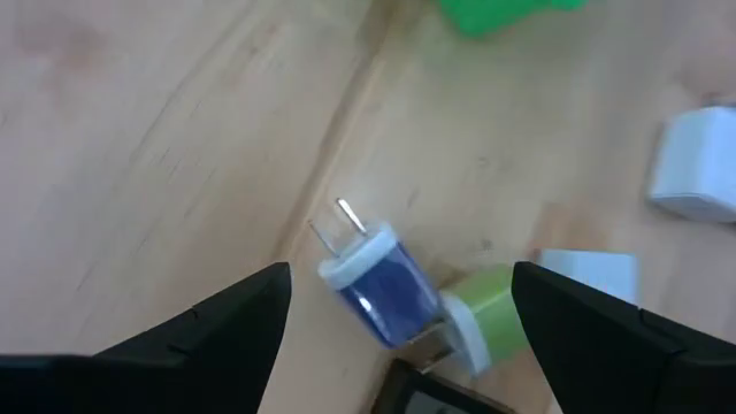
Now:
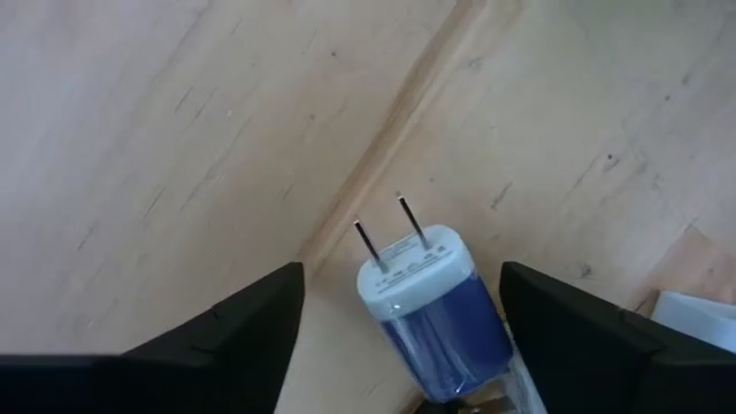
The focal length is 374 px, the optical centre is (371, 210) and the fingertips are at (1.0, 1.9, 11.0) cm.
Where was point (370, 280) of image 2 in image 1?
[330, 261]
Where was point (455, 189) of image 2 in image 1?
[380, 194]
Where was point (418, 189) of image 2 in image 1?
[353, 195]
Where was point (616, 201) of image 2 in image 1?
[493, 190]
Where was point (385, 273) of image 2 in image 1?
[338, 257]
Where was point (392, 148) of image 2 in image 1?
[330, 169]
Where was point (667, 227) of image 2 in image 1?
[530, 203]
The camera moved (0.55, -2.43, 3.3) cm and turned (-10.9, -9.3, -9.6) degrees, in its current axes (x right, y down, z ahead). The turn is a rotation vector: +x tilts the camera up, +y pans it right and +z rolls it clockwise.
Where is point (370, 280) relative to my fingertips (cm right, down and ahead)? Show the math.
Same point in image 1: (330, 261)
Lens distortion: small
Without the rotation = (330, 261) rotated by (10.9, 9.3, 9.6) degrees = (389, 187)
Parallax in y = 187 - 280 = -93 px
Pixels from centre = 187 - 210 = -23 px
Depth = (focal length * move down - pixels from centre * move ahead) / parallax = (374 * (-2.43) - (-23) * 3.3) / (-93) = (-908.82 - (-75.9)) / (-93) = -832.92 / (-93) = 9.0 cm
Right of the camera = (x - centre x) * depth / focal length = (370 - 371) * 9.0 / 374 = 0.0 cm
Down from the camera = (y - centre y) * depth / focal length = (280 - 210) * 9.0 / 374 = 1.7 cm
From the fingertips = (right, down, depth) - fingertips = (0.0, 1.7, 9.0) - (1.0, 1.9, 11.0) = (-1.0, -0.2, -2.0) cm
Would closing now pinch that exact spot? yes
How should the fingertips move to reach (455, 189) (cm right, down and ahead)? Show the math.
Same point in image 1: (380, 194)
Lens distortion: small
Without the rotation = (380, 194) rotated by (10.9, 9.3, 9.6) degrees = (451, 128)
Parallax in y = 128 - 189 = -61 px
Pixels from centre = 128 - 210 = -82 px
Depth = (focal length * move down - pixels from centre * move ahead) / parallax = (374 * (-2.43) - (-82) * 3.3) / (-61) = (-908.82 - (-270.6)) / (-61) = -638.22 / (-61) = 10.5 cm
Right of the camera = (x - centre x) * depth / focal length = (455 - 371) * 10.5 / 374 = 2.4 cm
Down from the camera = (y - centre y) * depth / focal length = (189 - 210) * 10.5 / 374 = -0.6 cm
From the fingertips = (right, down, depth) - fingertips = (2.4, -0.6, 10.5) - (1.0, 1.9, 11.0) = (1.4, -2.5, -0.5) cm
Would closing now pinch that exact spot? no
